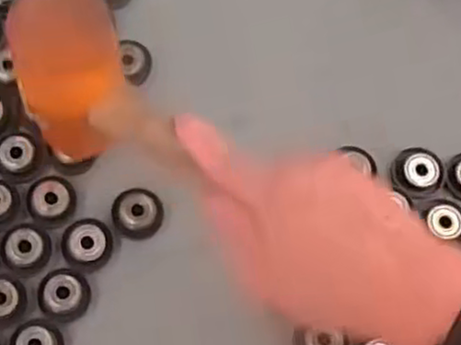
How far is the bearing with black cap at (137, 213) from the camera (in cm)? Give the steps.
Opposite edges: (111, 213), (164, 213)
True span ≈ 3.3 cm
Span in pixels = 164 - 111 = 53 px
Focal length ≈ 670 px
Depth = focal length × true span / span in pixels = 670 × 3.3 / 53 = 41.7 cm
